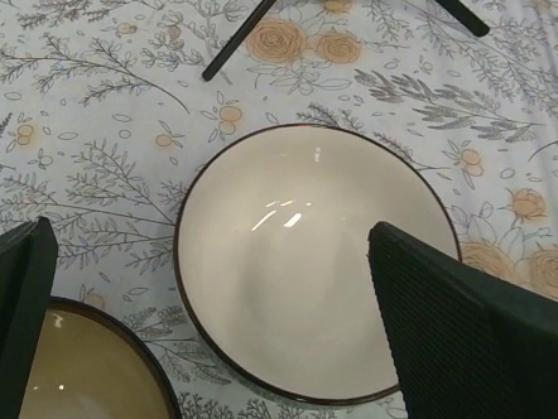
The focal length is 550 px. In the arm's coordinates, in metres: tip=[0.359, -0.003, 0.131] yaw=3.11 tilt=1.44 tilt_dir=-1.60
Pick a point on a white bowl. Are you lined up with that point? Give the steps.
White bowl: pixel (293, 192)
Where the gripper would land if lowered straight down: (202, 304)
Offset right in the image ≈ 0.043 m
Offset up in the image ≈ 0.062 m
Image right, in the arm's axes = (cos(yaw), sin(yaw)) = (cos(3.11), sin(3.11)) = (-1.000, 0.032)
Image up, in the arm's axes = (-sin(yaw), cos(yaw)) = (-0.032, -1.000)
Move = offset right × image right + offset up × image up = 0.043 × (-1.000, 0.032) + 0.062 × (-0.032, -1.000) = (-0.045, -0.061) m
Target = tip + move = (0.359, -0.003) + (-0.045, -0.061) = (0.314, -0.064) m
Length of the move = √((-0.045)² + (-0.061)²) = 0.076 m
Lined up (within 0.02 m)? 0.076 ≥ 0.02, so no
